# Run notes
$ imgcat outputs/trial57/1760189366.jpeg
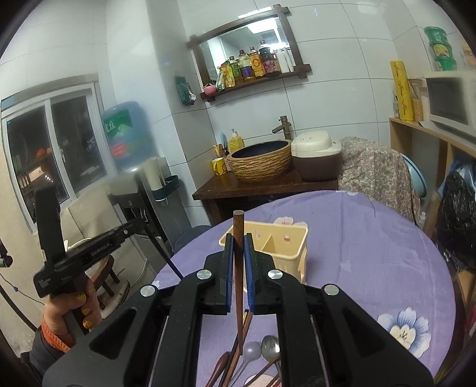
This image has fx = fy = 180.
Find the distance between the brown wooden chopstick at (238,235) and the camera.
117mm
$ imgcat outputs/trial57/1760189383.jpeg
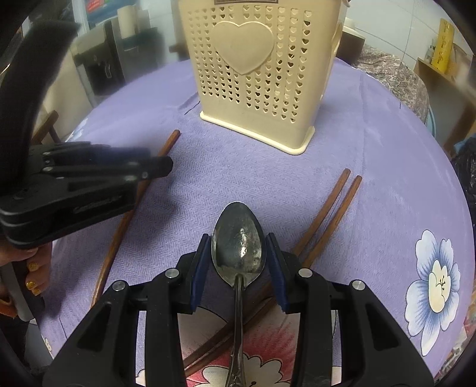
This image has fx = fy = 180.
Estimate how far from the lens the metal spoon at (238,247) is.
110mm
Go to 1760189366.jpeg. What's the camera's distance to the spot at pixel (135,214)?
1019mm
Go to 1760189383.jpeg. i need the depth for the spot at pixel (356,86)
275mm
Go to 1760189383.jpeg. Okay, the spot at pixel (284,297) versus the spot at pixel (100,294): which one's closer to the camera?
the spot at pixel (284,297)
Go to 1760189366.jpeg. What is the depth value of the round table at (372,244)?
350mm
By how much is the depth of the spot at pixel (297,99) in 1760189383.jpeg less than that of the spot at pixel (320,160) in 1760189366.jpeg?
559mm
